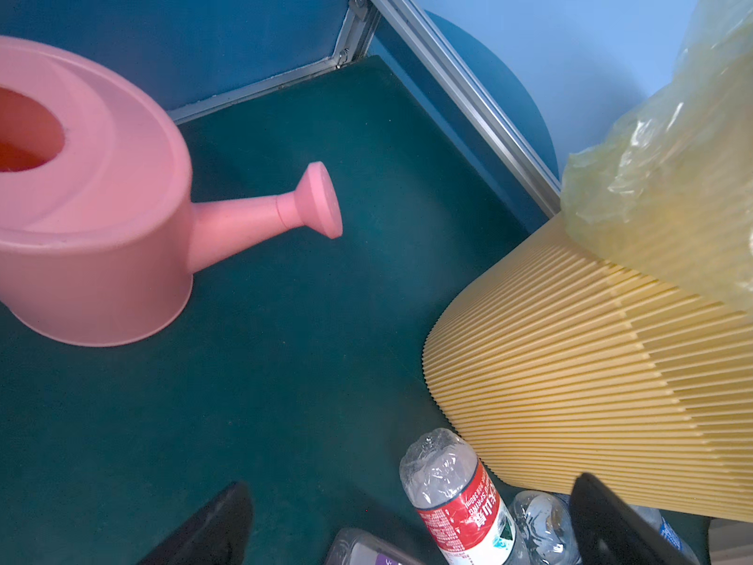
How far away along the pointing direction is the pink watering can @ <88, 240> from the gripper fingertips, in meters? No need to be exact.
The along-axis distance from the fingertips to the pink watering can @ <88, 240> works out to 0.06 meters.
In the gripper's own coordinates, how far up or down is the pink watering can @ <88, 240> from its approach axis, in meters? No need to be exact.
For the arm to point straight at the pink watering can @ <88, 240>, its up/down shift in gripper coordinates is 0.06 meters up.
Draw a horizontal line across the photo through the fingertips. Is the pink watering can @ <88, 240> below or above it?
The pink watering can @ <88, 240> appears above the fingertips in the photo.
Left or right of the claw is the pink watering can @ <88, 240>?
In the photo, the pink watering can @ <88, 240> is found to the left of the gripper.
